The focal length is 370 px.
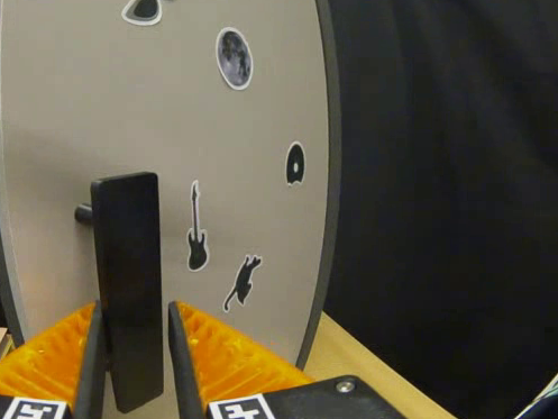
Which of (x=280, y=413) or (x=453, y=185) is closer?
(x=280, y=413)

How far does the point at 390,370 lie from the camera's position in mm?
697

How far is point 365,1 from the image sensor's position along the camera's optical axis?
3.286 ft

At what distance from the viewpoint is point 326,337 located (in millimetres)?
864

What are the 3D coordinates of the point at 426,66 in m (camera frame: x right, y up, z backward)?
(0.523, 0.478, -1.061)

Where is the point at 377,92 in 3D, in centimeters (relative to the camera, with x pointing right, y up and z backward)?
(33.0, 38.4, -107.1)

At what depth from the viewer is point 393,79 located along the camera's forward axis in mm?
1090

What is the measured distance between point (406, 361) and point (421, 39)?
1258 mm

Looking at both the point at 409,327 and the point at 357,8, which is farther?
the point at 409,327

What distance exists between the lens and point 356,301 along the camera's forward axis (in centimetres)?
121.7

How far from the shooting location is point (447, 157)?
109.3 cm

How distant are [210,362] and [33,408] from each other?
57 millimetres

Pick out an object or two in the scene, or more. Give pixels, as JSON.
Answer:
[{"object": "black upright bar handle", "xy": [127, 262]}]

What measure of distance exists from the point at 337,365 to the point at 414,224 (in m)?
0.650

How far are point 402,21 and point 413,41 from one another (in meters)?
0.087

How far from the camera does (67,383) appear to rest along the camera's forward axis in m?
0.083

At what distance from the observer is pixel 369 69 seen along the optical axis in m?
1.045

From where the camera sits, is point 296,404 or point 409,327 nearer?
point 296,404
